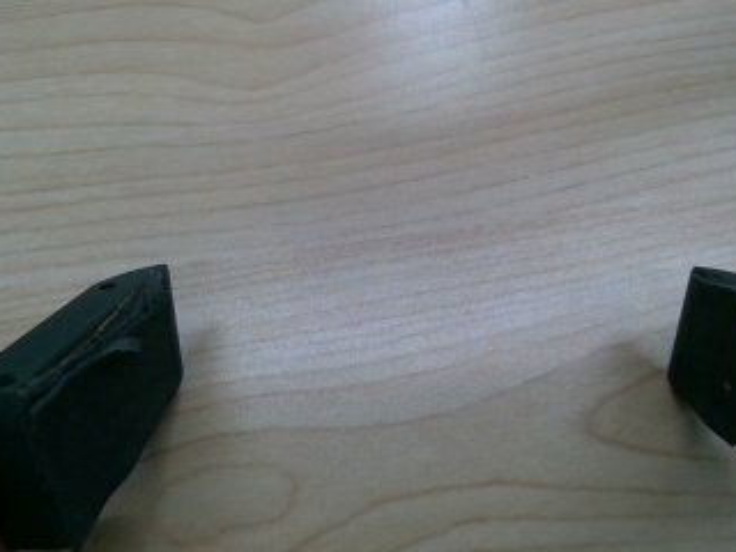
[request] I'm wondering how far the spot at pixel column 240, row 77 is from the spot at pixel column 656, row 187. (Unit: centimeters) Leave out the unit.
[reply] 10.5
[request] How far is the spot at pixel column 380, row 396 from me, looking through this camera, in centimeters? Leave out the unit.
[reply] 9.5
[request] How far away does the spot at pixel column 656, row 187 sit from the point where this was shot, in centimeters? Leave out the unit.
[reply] 11.3
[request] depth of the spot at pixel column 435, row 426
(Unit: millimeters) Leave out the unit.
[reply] 92
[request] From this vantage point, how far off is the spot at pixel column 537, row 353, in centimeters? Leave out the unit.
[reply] 9.8
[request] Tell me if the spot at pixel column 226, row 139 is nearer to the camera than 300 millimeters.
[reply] yes
